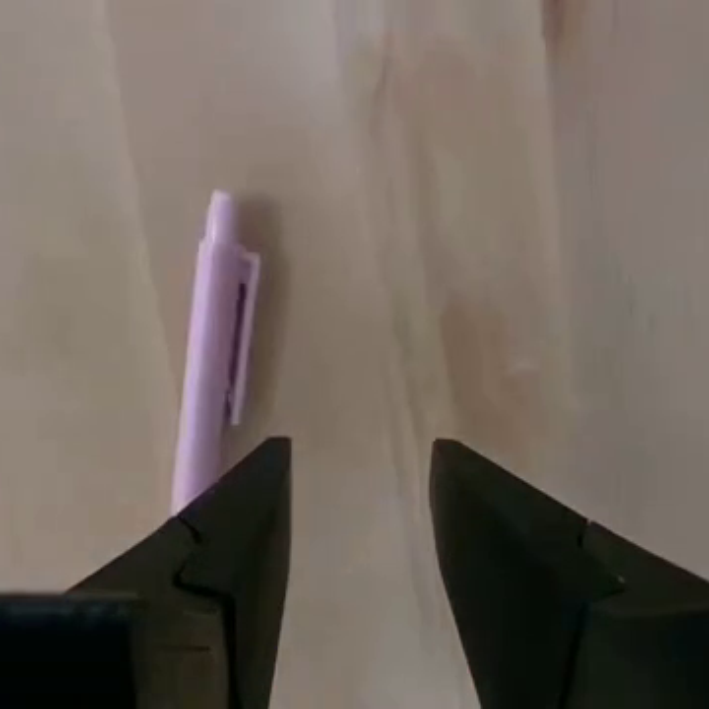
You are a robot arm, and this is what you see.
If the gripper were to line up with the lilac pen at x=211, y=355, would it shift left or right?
left
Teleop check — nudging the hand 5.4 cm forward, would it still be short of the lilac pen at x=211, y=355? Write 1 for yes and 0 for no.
0
